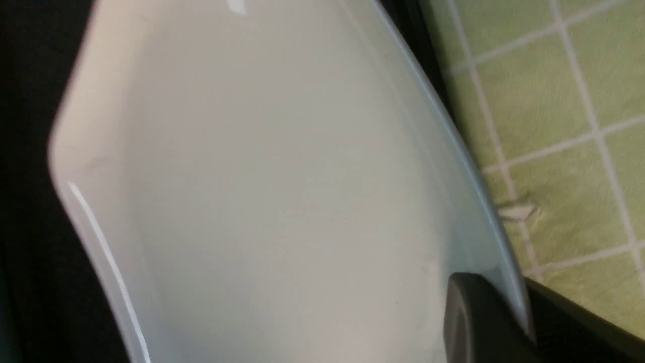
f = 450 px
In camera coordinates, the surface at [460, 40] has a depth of 8.5 inches.
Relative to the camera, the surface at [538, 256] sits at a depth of 8.3 inches.
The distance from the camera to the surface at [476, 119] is 8.5 inches.
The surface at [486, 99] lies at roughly 8.5 inches from the camera.
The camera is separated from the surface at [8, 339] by 12.2 inches.
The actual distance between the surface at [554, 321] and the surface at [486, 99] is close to 5.8 inches.
